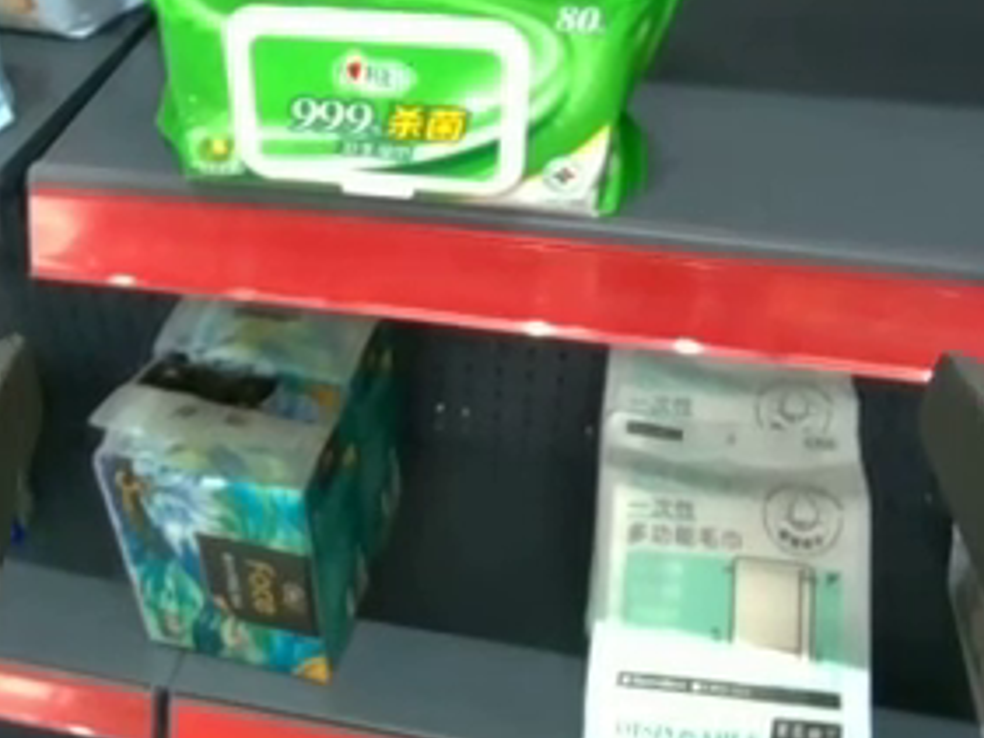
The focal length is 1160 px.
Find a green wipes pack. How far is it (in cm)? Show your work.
Location: (407, 50)
Opposite edges: (165, 47), (645, 65)
Span in the image = √((645 − 165)² + (65 − 47)²) = 480 px
Physical span ≈ 17.8 cm
Distance = focal length × physical span ÷ span in the image = 1160 × 17.8 ÷ 480 = 43.0 cm
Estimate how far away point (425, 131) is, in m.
0.437
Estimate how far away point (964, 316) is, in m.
0.435
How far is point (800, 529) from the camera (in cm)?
71.4
